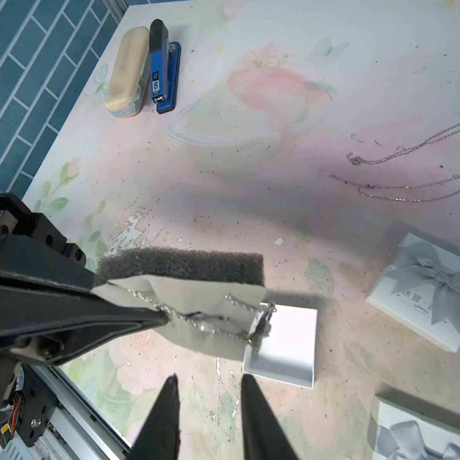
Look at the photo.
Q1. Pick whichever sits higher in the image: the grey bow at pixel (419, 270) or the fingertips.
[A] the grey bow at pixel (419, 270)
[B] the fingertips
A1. A

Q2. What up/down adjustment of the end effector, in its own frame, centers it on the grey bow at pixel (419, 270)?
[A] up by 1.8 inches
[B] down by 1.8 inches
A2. B

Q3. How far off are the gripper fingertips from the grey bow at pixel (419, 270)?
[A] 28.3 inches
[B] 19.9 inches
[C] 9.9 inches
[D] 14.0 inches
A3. C

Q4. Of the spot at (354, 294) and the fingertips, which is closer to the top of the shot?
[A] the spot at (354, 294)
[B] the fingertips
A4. A

